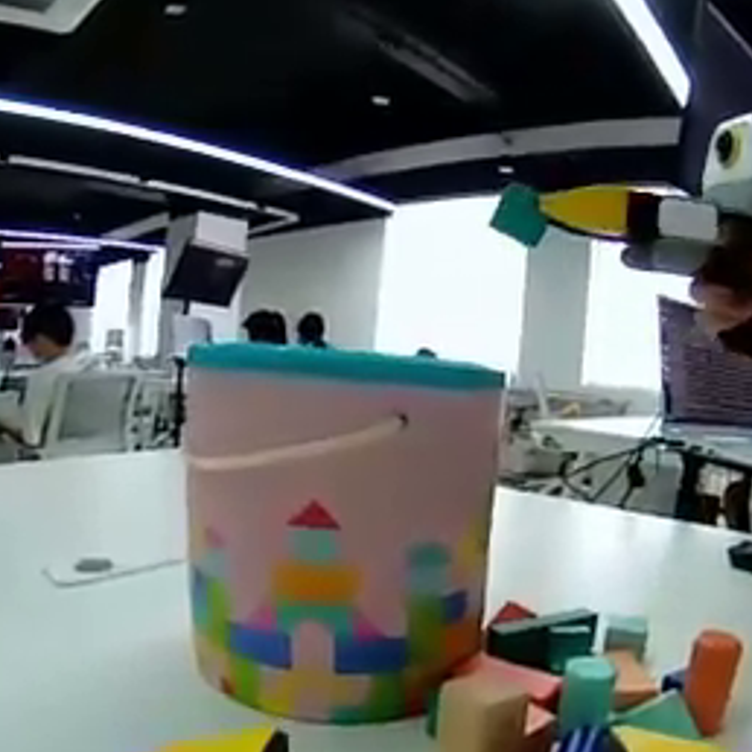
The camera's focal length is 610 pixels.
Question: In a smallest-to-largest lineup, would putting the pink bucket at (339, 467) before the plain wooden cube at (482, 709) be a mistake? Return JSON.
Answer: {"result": "yes"}

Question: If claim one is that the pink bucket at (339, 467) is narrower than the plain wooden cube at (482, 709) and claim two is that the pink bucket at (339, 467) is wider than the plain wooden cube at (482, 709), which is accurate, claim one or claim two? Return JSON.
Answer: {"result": "claim two"}

